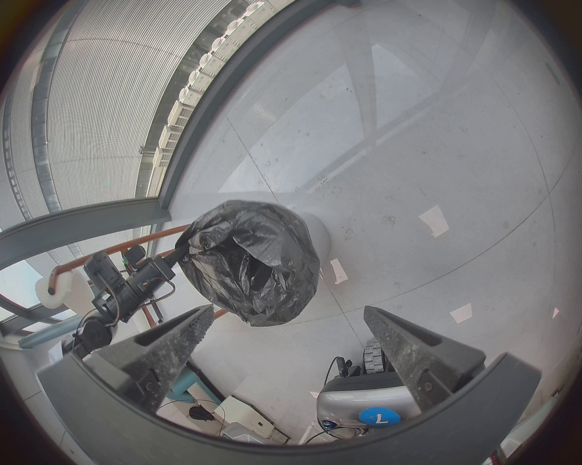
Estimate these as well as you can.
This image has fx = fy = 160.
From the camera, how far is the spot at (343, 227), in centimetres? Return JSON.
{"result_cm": 41.5}
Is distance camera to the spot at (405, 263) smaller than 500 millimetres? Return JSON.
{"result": true}
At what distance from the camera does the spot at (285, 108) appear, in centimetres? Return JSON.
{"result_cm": 40.6}
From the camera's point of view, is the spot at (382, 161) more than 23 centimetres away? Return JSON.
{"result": true}
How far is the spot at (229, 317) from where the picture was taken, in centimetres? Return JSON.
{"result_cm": 82.9}
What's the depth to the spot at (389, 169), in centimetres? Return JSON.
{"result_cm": 32.5}
